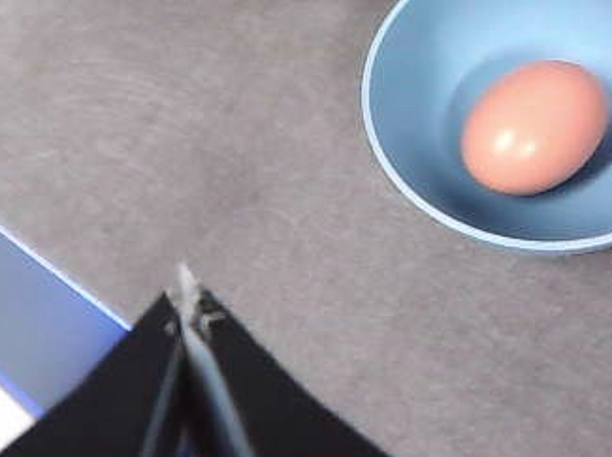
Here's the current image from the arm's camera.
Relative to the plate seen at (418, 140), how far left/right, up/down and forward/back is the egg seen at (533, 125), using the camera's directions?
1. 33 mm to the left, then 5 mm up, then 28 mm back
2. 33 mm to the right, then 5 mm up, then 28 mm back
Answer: 2
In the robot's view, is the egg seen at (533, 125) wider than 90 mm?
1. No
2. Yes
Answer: 1
